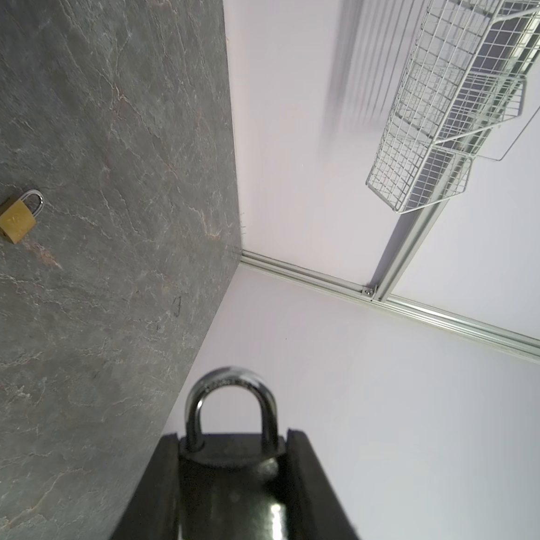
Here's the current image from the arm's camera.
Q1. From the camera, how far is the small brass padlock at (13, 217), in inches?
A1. 9.3 in

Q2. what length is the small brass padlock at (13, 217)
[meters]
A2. 0.044 m

